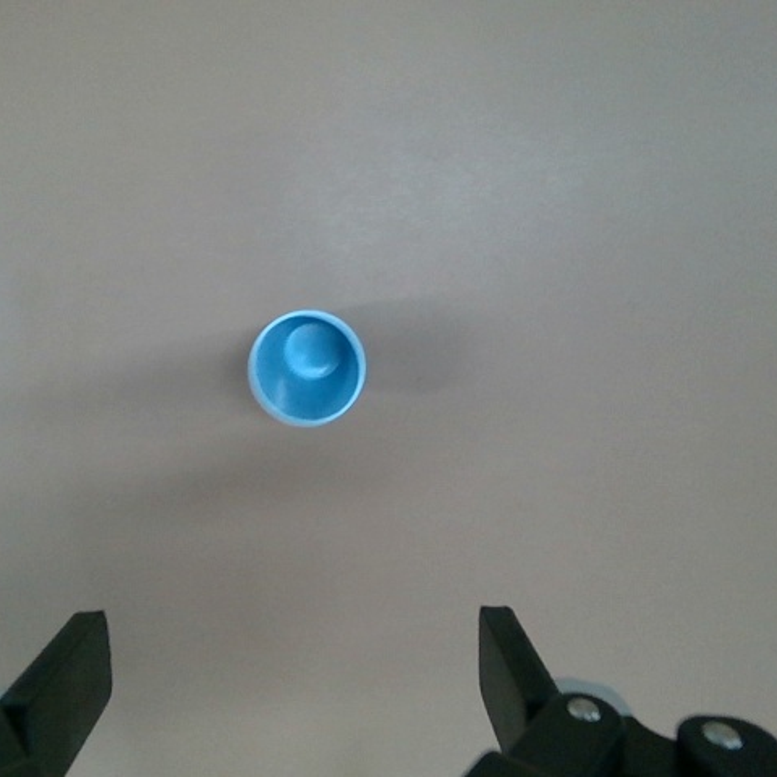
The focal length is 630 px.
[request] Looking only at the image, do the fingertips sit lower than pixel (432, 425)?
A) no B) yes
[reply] B
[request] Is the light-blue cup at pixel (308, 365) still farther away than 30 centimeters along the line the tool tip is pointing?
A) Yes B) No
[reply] A
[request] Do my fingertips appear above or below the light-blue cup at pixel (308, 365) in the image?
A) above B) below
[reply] B
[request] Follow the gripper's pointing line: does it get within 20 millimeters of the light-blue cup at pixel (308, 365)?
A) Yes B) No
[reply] B
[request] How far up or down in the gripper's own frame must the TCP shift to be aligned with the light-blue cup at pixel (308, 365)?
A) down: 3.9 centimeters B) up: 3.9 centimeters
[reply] B
